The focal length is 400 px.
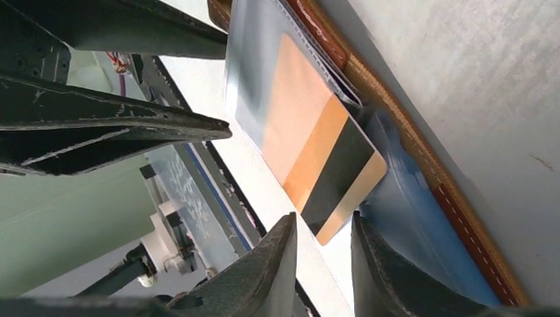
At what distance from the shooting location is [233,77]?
0.174 m

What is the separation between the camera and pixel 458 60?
0.284 feet

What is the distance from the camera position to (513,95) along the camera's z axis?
78mm

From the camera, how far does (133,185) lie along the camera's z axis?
176.5 centimetres

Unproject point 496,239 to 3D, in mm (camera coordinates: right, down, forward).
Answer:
(56, 21, 97)

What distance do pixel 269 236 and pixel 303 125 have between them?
0.142 feet

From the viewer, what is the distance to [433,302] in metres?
0.069

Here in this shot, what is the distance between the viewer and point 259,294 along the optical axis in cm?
7.8

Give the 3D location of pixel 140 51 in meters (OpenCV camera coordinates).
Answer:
(-0.060, -0.047, 0.185)

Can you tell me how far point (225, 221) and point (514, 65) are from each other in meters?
0.348

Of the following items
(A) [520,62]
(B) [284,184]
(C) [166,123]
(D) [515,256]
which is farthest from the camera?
(B) [284,184]

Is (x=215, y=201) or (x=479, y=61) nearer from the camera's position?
(x=479, y=61)

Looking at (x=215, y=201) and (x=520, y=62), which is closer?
(x=520, y=62)

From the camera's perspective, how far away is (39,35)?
178 mm

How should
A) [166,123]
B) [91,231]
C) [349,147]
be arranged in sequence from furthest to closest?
[91,231] → [166,123] → [349,147]

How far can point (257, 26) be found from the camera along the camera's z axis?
139mm

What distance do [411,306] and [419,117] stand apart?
5.6 cm

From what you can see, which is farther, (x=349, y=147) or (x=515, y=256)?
(x=349, y=147)

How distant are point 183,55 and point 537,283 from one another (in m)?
0.161

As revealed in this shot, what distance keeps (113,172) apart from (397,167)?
169.7cm

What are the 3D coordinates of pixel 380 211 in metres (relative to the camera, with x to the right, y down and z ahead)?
(0.032, 0.017, 0.125)

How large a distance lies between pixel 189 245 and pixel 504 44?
94.6 cm

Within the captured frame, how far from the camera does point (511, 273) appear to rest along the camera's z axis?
3.73 inches
